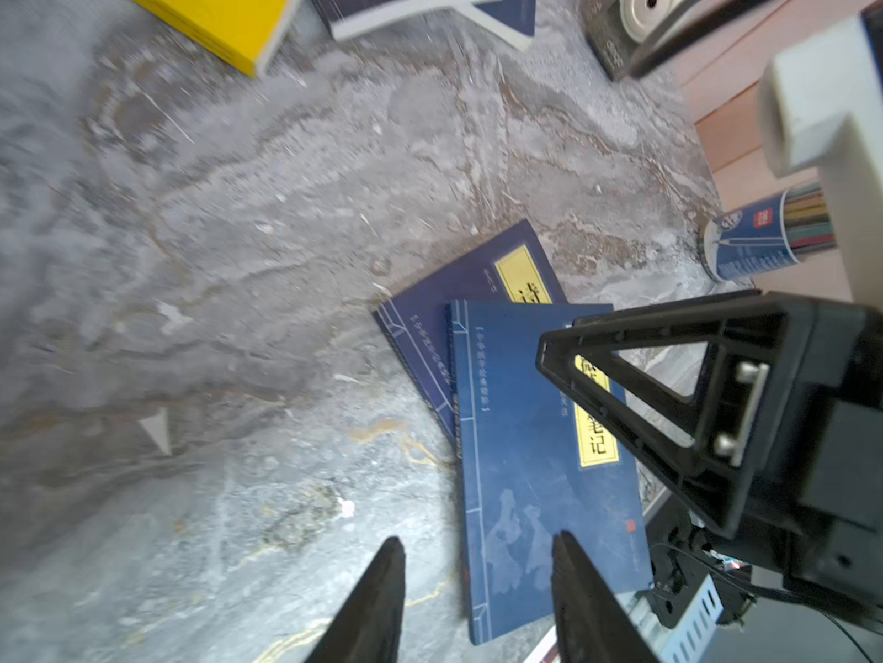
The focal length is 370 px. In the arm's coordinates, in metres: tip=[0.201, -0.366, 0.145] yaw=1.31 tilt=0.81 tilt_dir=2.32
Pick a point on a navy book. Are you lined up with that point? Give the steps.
Navy book: pixel (549, 473)
Spot straight below the gripper: (367, 479)
Offset right in the image ≈ 0.110 m
Offset up in the image ≈ -0.003 m
Image right, in the arm's axes = (cos(yaw), sin(yaw)) = (cos(1.31), sin(1.31)) = (0.258, 0.966)
Image up, in the arm's axes = (-sin(yaw), cos(yaw)) = (-0.966, 0.258)
Move = offset right * image right + offset up * image up = 0.110 * (0.258, 0.966) + (-0.003) * (-0.966, 0.258) = (0.031, 0.105) m
New position = tip + move = (0.201, -0.366) + (0.031, 0.105) = (0.232, -0.261) m
Length of the move = sqrt(0.031^2 + 0.105^2) = 0.109 m
Lined up (within 0.02 m)? 0.109 >= 0.02, so no
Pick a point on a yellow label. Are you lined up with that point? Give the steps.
Yellow label: pixel (515, 268)
Spot straight below the gripper: (367, 479)
Offset right in the image ≈ 0.090 m
Offset up in the image ≈ 0.124 m
Image right, in the arm's axes = (cos(yaw), sin(yaw)) = (cos(1.31), sin(1.31)) = (0.258, 0.966)
Image up, in the arm's axes = (-sin(yaw), cos(yaw)) = (-0.966, 0.258)
Move = offset right * image right + offset up * image up = 0.090 * (0.258, 0.966) + 0.124 * (-0.966, 0.258) = (-0.097, 0.119) m
New position = tip + move = (0.201, -0.366) + (-0.097, 0.119) = (0.104, -0.247) m
Length of the move = sqrt((-0.097)^2 + 0.119^2) = 0.154 m
Lined up (within 0.02 m)? 0.154 >= 0.02, so no
